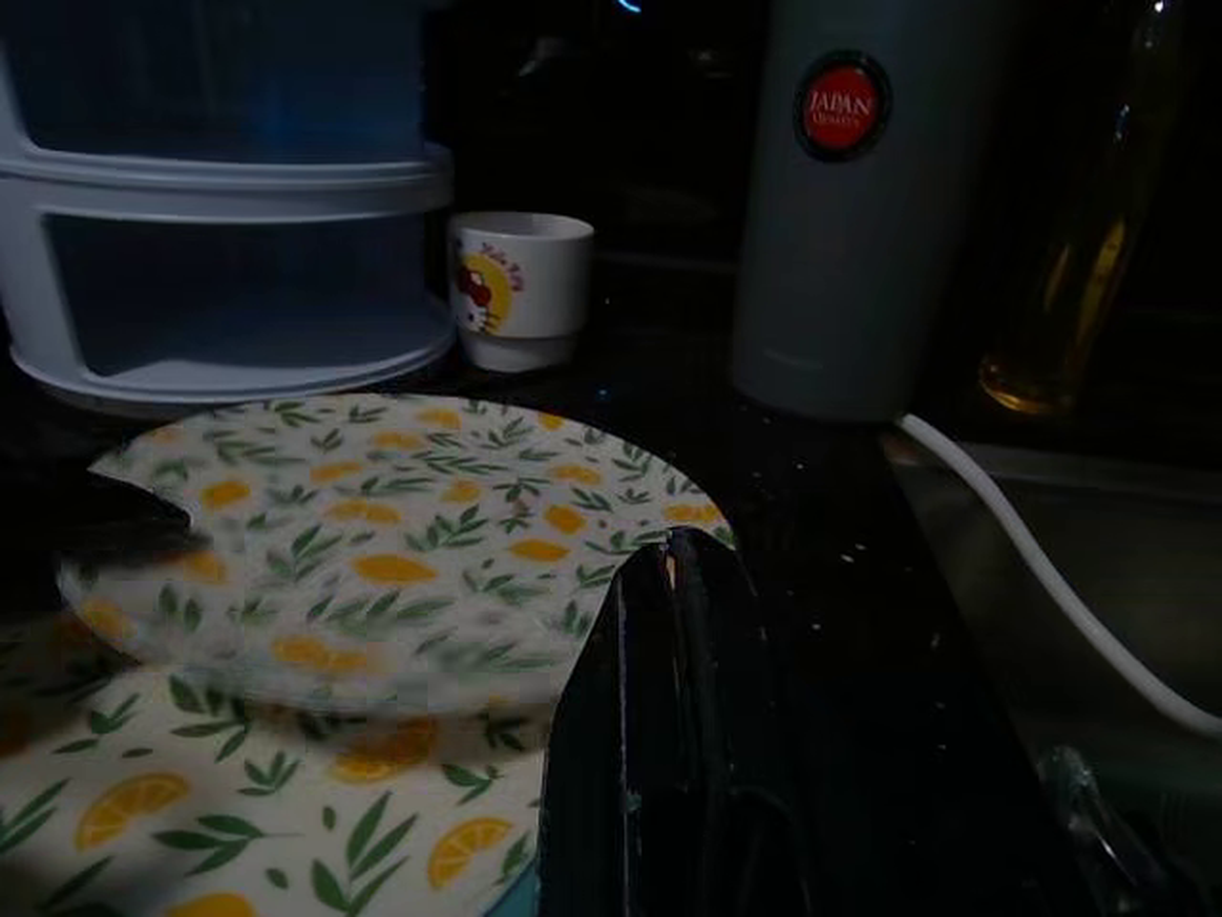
the small cup at column 520, row 266 width, estimated:
3.0 inches
the red label at column 842, row 96 width across:
1.3 inches
depth at the small cup at column 520, row 266:
16.7 inches
distance the small cup at column 520, row 266 to the white hose at column 1114, row 650:
14.5 inches
